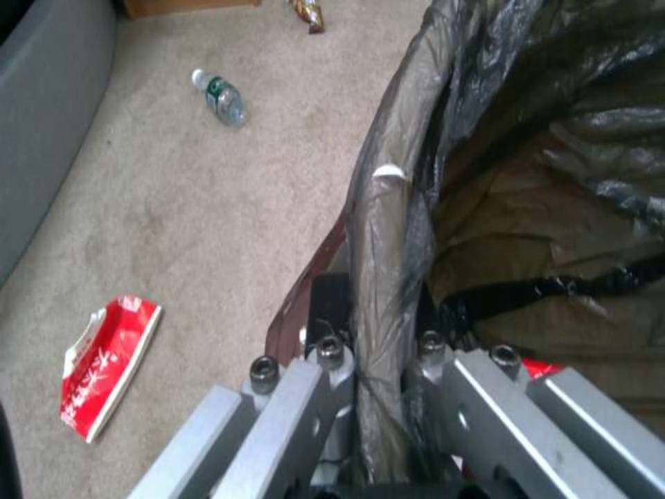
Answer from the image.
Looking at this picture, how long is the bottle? Around 15.3 centimeters
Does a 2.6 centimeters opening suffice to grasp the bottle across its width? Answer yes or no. No
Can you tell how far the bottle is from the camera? Around 70.7 centimeters
